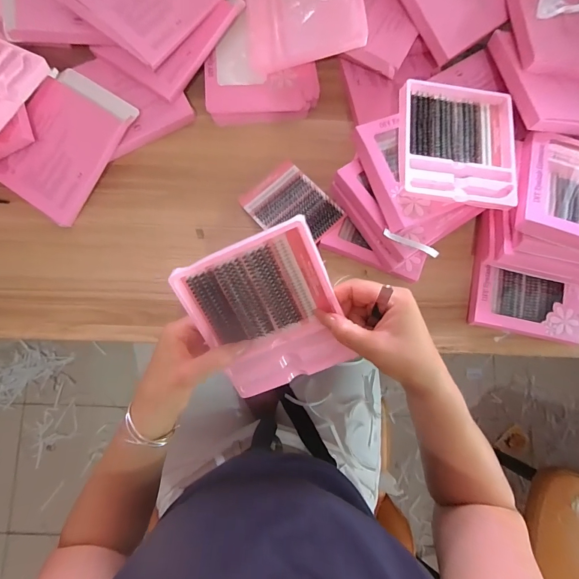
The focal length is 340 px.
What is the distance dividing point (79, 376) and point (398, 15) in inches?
50.89

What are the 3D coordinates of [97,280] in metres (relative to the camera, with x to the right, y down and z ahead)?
(-0.261, -0.012, 0.450)

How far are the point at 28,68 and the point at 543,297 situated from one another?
0.73m

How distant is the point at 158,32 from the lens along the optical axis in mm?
444

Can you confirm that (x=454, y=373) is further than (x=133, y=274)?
Yes

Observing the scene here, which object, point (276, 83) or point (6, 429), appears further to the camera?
point (6, 429)

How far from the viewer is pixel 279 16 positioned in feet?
1.62

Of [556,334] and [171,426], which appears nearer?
[171,426]

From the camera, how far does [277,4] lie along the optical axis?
1.630 feet

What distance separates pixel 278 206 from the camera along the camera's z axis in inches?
18.85

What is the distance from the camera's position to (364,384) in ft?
2.15

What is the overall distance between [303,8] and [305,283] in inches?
16.47

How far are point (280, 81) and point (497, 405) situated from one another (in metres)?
1.28

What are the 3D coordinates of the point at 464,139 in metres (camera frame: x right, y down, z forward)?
(0.213, -0.184, 0.441)

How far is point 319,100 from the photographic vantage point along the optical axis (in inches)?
20.96

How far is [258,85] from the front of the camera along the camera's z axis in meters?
0.50

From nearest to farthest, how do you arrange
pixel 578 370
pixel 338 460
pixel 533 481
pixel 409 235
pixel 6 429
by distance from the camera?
pixel 409 235
pixel 338 460
pixel 533 481
pixel 6 429
pixel 578 370

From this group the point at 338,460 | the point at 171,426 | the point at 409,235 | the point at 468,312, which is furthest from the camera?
the point at 338,460

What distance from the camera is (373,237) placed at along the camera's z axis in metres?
0.45

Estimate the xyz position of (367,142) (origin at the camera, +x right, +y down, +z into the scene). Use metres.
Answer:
(0.092, -0.176, 0.425)

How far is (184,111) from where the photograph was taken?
0.49 m

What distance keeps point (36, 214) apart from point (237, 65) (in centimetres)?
35.2

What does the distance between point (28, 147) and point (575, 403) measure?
167.9cm
